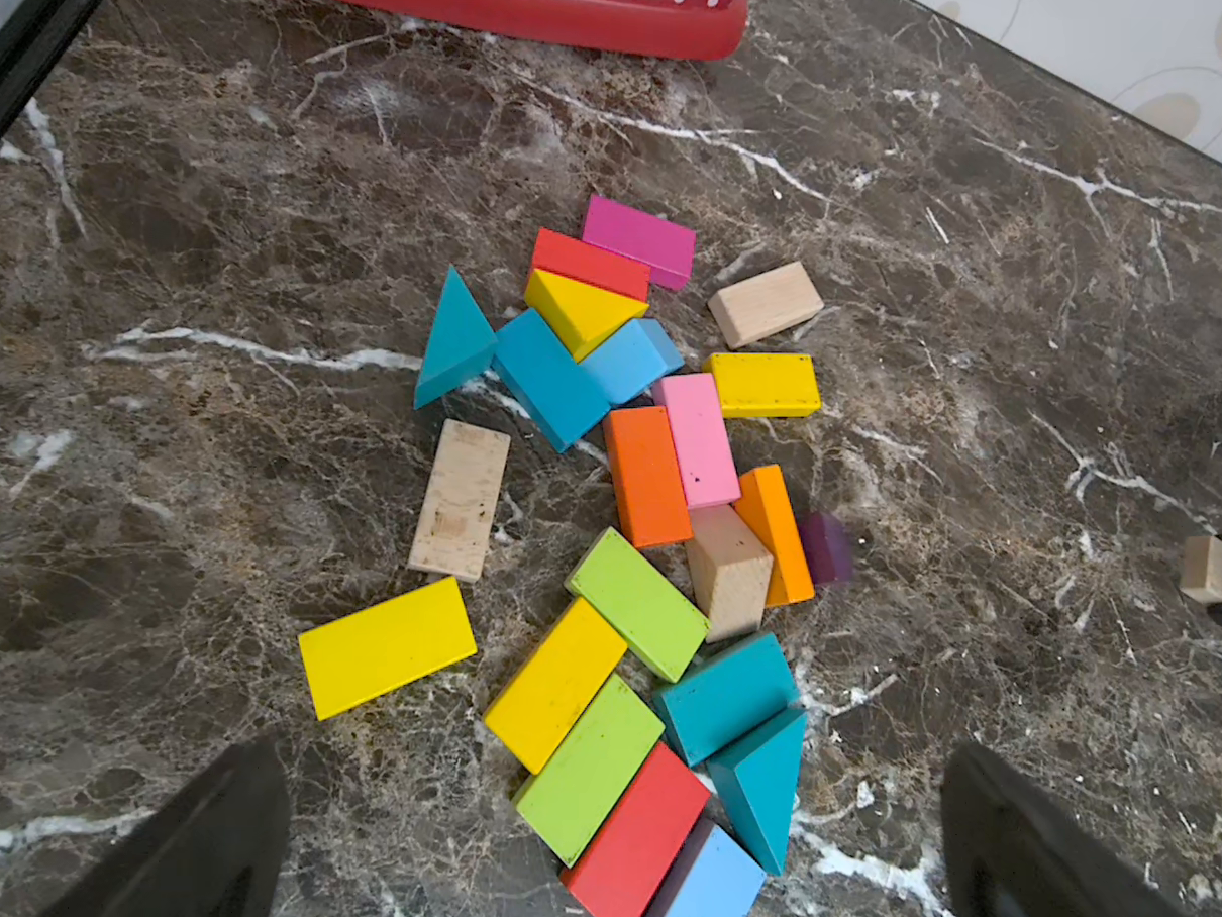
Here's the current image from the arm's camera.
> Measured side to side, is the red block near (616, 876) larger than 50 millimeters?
no
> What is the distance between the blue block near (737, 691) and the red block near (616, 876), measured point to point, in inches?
~3.2 inches
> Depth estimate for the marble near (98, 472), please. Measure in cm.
~26.1 centimeters
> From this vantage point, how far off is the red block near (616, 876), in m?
~0.257 meters
